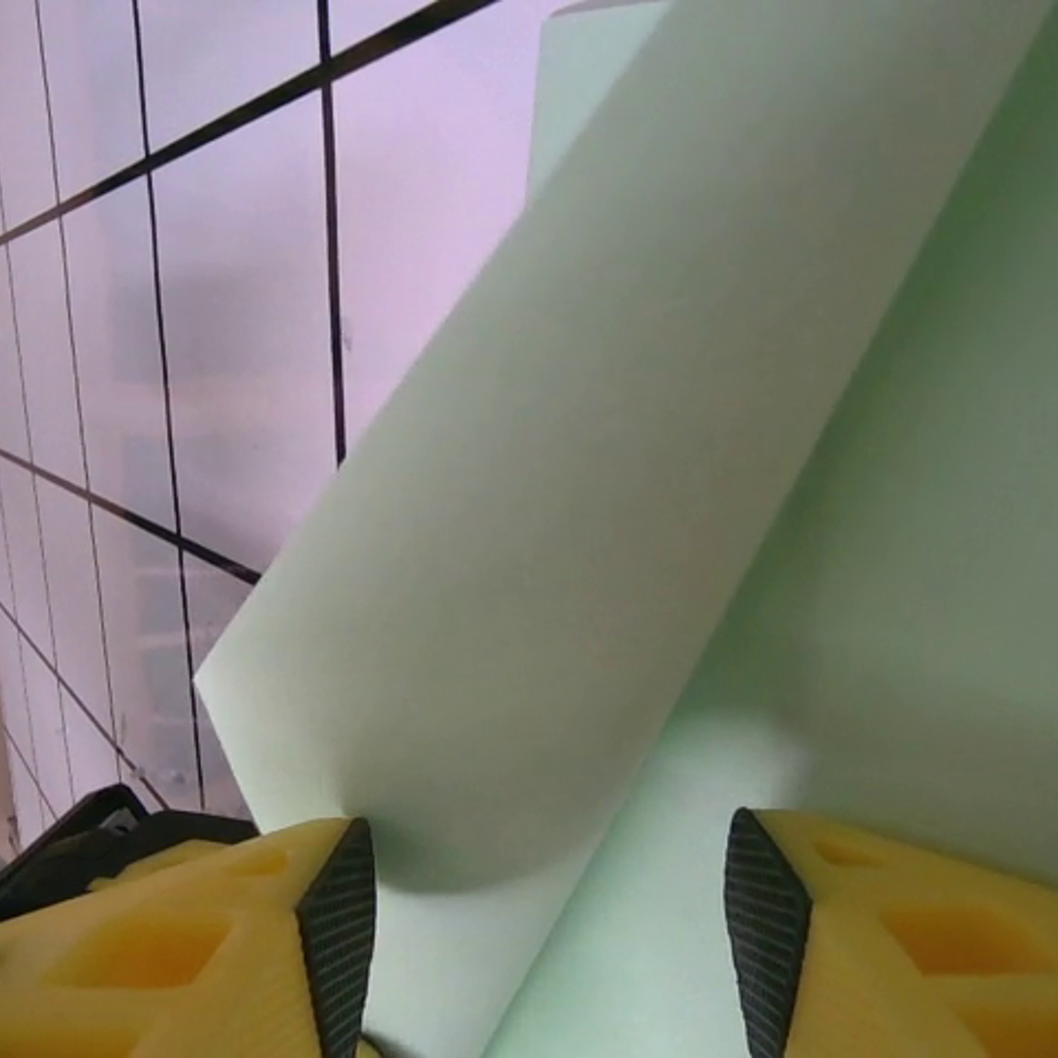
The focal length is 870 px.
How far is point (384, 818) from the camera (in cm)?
10.6
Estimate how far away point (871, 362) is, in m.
0.081
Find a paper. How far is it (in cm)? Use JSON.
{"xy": [710, 508], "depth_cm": 8.7}
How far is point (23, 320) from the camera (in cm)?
36.9
